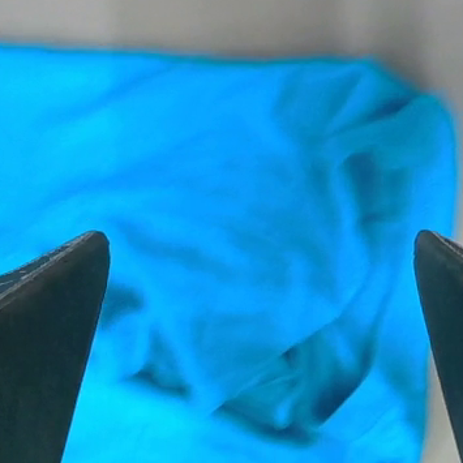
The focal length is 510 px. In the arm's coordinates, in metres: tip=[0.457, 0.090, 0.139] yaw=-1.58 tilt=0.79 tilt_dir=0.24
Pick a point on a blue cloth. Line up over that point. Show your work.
Blue cloth: pixel (261, 194)
Going straight down, the gripper lands at: (317, 188)
Offset right in the image ≈ -0.029 m
Offset up in the image ≈ -0.004 m
Image right, in the arm's axes = (cos(yaw), sin(yaw)) = (cos(-1.58), sin(-1.58)) = (-0.009, -1.000)
Image up, in the arm's axes = (-sin(yaw), cos(yaw)) = (1.000, -0.009)
Move = offset right · image right + offset up · image up = -0.029 · (-0.009, -1.000) + (-0.004) · (1.000, -0.009) = (-0.004, 0.029) m
New position = tip + move = (0.457, 0.090) + (-0.004, 0.029) = (0.453, 0.119) m
Distance to move = √((-0.004)² + 0.029²) = 0.029 m
Lined up before the move (within 0.02 m)? 0.029 ≥ 0.02, so no
